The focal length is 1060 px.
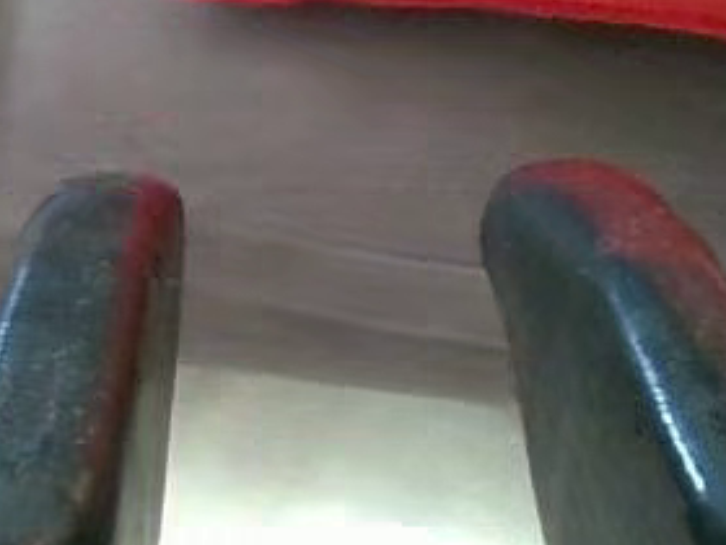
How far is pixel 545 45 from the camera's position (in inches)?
12.58

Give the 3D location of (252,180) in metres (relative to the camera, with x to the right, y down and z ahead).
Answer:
(-0.040, -0.033, 0.370)

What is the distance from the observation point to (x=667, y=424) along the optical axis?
66 millimetres

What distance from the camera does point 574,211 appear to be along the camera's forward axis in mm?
87

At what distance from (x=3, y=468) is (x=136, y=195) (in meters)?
0.03

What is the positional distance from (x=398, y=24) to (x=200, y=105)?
79mm

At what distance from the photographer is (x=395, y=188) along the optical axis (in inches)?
13.82

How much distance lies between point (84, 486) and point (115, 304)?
1.5cm

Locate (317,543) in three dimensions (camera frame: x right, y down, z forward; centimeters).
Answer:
(-3.2, 17.7, 71.5)

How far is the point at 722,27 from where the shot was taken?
11.32 inches

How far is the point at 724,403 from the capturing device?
0.215ft

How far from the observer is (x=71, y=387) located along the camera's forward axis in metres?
0.06

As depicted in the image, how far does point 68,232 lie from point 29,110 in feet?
1.12

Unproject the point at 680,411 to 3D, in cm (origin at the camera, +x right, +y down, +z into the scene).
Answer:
(1.9, 0.8, 6.6)

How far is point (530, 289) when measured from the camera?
93 millimetres

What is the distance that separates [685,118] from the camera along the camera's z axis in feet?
1.02
